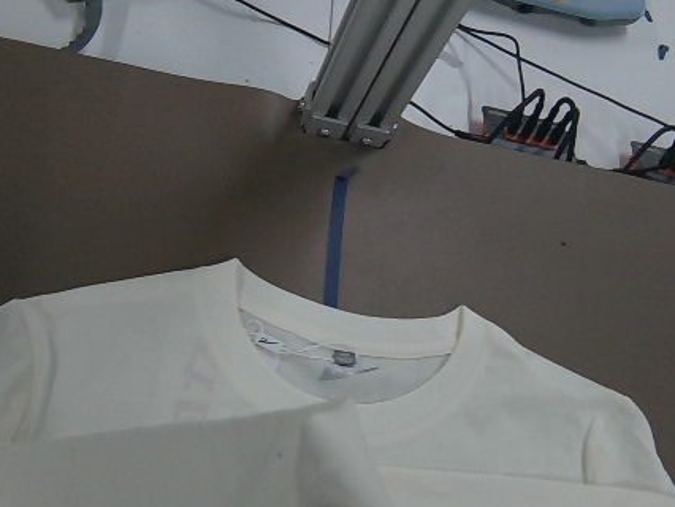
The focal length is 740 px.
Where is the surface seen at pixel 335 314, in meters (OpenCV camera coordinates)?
(-0.002, 0.041, 0.494)

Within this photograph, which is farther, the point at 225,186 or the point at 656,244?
the point at 656,244

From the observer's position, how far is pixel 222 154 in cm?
52.2

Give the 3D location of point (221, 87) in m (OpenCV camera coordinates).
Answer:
(-0.085, -0.121, 0.544)

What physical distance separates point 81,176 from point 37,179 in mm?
27

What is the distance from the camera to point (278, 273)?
19.51 inches

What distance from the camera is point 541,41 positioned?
81.2cm

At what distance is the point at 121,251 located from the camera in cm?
47.1

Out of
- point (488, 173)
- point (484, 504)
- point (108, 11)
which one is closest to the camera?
point (484, 504)

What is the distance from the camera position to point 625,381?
54.0cm

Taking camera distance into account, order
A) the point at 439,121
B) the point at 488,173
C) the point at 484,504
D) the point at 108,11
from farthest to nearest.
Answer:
the point at 439,121 → the point at 108,11 → the point at 488,173 → the point at 484,504

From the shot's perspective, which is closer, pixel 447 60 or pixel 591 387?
pixel 591 387

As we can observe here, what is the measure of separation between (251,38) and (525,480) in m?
0.46

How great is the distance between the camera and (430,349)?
19.81 inches

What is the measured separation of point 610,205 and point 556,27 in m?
0.31

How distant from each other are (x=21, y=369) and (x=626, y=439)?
1.313 ft

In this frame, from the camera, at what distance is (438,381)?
1.624 feet

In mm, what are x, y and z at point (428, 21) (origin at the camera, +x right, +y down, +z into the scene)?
(55, -141, 448)

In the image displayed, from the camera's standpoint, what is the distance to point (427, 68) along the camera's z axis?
0.48 metres

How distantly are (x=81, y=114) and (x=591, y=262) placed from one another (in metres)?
0.39

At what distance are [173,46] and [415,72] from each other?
276mm

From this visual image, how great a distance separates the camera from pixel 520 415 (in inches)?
19.73

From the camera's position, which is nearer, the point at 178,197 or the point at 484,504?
the point at 484,504
